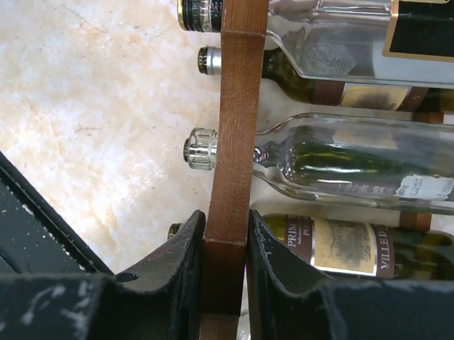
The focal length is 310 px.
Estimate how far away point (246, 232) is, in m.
0.116
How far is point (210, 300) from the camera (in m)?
0.116
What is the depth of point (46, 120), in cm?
36.4
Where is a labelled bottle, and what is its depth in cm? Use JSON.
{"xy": [396, 164], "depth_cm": 20.6}
